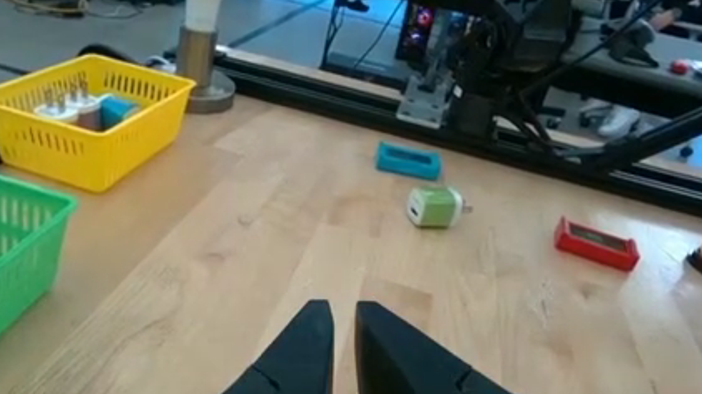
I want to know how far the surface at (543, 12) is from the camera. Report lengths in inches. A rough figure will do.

22 inches.

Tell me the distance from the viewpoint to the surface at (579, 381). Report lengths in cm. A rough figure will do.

33 centimeters.

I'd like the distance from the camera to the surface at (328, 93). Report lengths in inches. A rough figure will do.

26 inches.

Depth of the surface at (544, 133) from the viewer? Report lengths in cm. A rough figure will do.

63 centimeters.

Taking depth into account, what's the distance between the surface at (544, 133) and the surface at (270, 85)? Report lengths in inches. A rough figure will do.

12 inches.

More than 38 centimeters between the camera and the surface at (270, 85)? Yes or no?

Yes.

